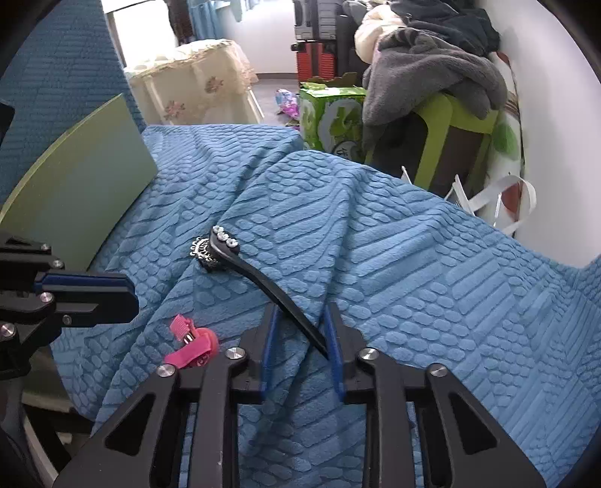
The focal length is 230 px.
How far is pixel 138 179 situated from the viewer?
0.188 m

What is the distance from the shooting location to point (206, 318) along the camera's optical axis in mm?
126

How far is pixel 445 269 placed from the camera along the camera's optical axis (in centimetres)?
13.9

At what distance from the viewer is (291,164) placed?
0.202 metres

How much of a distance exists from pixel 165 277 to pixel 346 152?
2.143 feet

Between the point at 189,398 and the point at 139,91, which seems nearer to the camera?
the point at 189,398

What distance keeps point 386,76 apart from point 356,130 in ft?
0.817

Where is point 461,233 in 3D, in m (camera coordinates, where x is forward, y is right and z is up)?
(0.156, 0.135, 0.014)

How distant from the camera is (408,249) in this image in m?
0.146

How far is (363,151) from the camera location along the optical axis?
0.626 metres

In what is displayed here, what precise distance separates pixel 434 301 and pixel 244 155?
21.3cm

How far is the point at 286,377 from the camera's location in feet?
0.347

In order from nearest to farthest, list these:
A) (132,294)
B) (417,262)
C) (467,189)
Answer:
1. (132,294)
2. (417,262)
3. (467,189)

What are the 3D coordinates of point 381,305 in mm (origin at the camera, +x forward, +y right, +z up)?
(129, 49, -33)

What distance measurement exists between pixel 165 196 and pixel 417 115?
49.3cm

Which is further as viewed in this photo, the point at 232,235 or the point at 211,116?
the point at 211,116

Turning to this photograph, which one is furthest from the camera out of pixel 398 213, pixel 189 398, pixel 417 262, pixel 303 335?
pixel 398 213

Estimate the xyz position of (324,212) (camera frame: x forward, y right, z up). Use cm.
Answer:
(16.7, 1.9, 2.8)

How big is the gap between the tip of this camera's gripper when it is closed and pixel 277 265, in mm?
34

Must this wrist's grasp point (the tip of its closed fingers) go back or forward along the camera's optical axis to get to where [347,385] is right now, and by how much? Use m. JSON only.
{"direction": "back", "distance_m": 0.062}

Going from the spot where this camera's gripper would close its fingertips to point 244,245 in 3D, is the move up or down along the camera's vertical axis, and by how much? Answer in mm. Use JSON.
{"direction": "up", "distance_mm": 40}

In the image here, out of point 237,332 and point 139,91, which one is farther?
point 139,91

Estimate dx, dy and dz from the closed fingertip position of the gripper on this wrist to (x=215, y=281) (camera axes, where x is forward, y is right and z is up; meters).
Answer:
(0.010, -0.054, 0.017)

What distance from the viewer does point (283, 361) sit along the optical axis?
11.1 centimetres

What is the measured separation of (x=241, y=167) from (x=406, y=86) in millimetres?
360

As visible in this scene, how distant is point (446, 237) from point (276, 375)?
0.509ft

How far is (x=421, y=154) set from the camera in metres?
0.440
